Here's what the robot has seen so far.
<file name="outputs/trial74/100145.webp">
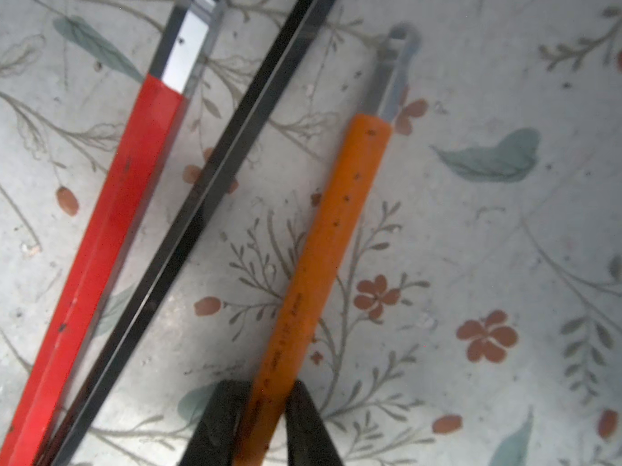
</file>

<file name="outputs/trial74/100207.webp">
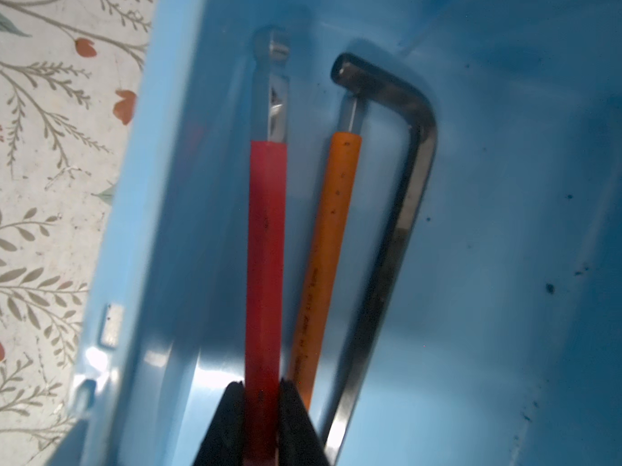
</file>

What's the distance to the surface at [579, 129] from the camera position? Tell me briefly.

Around 127 mm.

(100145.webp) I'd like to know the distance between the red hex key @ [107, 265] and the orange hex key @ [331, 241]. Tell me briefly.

61 mm or so.

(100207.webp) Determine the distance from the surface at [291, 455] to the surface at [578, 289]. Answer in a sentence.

That's roughly 127 mm.

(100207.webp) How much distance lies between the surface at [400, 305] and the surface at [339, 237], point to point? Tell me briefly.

Approximately 37 mm.

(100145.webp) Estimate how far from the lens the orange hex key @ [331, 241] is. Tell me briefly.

Maybe 82 mm.

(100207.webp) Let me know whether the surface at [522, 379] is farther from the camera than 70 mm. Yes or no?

yes

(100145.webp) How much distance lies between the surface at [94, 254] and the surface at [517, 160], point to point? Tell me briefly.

Roughly 117 mm in a straight line.

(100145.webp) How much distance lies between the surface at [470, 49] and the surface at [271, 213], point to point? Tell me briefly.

Looks like 66 mm.

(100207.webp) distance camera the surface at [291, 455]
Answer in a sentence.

The camera is 69 mm from the surface at [291, 455].

